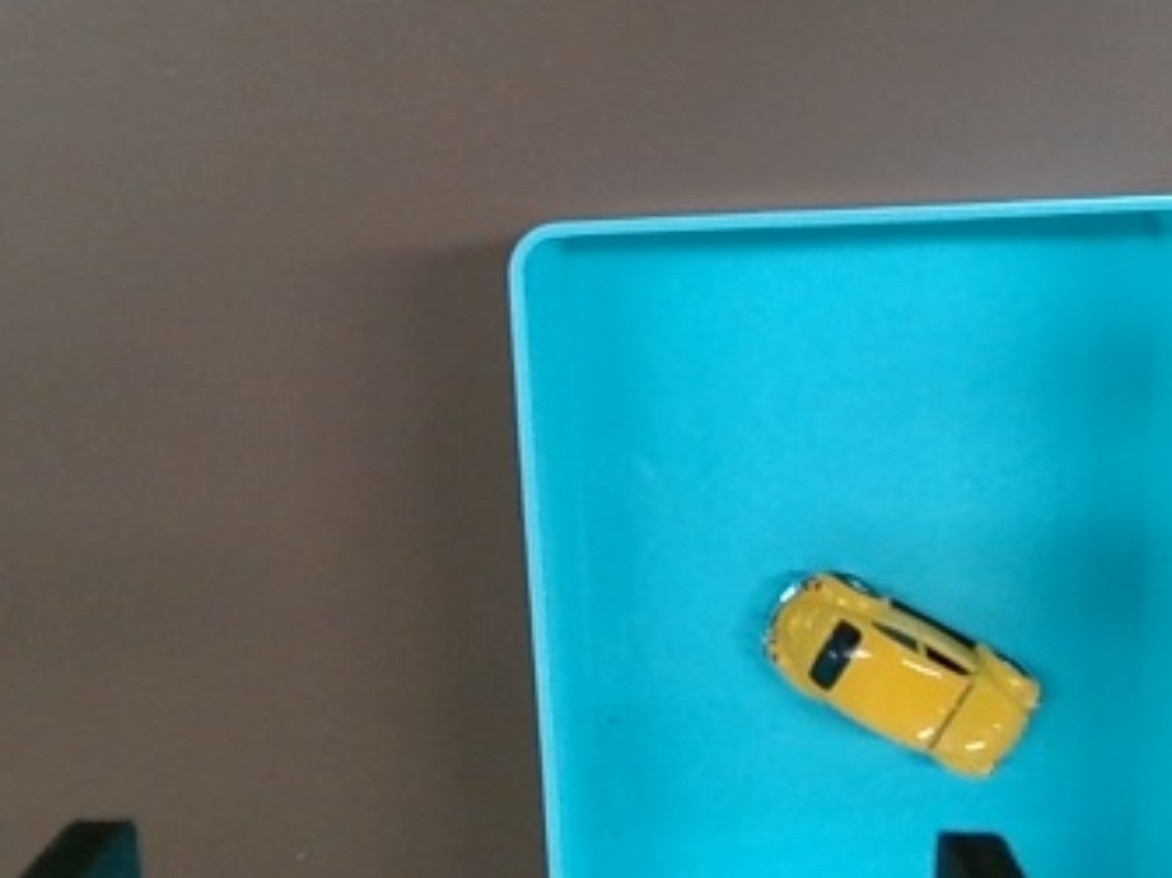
1. What depth would a depth sensor at the camera report for the yellow beetle car?
499 mm
2. will need to grip the yellow beetle car, how wide is it
47 mm
3. Can you estimate how long the yellow beetle car is?
101 mm
4. If I'm looking through this camera, how far away is the turquoise bin?
513 mm
